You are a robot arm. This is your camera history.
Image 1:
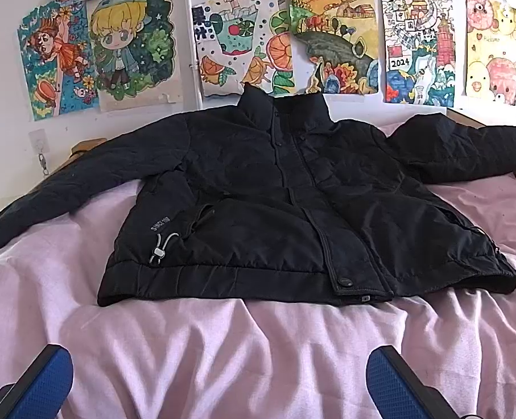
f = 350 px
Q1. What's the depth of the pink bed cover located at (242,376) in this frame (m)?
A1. 0.223

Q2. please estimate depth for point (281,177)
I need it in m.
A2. 0.629

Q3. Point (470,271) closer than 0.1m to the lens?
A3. no

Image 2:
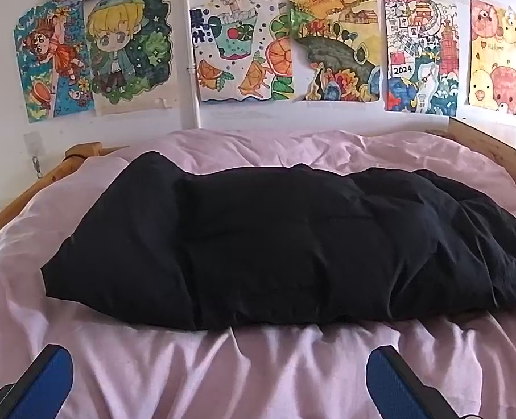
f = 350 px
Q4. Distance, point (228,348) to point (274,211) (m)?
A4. 0.128

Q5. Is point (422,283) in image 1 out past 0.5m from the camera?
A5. no

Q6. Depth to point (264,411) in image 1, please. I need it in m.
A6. 0.205

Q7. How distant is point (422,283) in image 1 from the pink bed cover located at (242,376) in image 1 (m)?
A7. 0.197

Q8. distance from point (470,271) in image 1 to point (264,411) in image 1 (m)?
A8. 0.247

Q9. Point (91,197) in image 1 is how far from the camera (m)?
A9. 0.486

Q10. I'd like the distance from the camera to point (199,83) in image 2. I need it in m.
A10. 0.875

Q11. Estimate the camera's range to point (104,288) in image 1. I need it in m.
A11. 0.297

